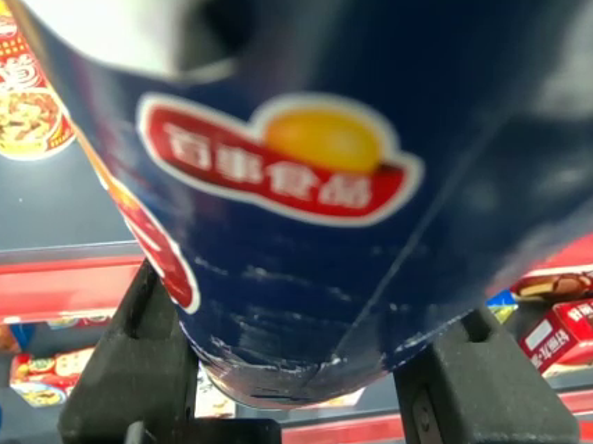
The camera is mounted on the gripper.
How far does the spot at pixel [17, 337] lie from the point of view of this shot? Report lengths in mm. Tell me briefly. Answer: In this image, the depth of the spot at pixel [17, 337] is roughly 590 millimetres.
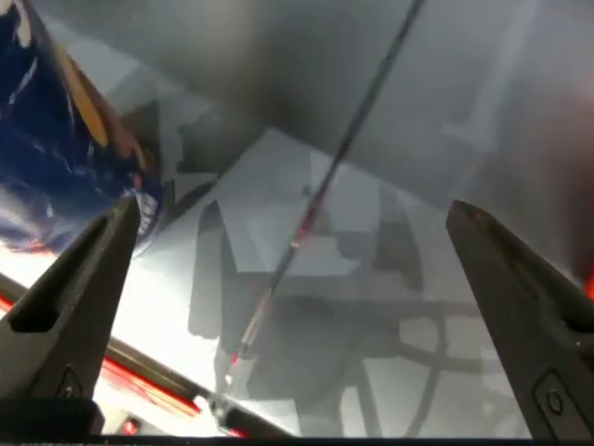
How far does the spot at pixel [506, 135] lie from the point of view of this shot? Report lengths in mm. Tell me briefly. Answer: In this image, the depth of the spot at pixel [506, 135] is roughly 239 millimetres.
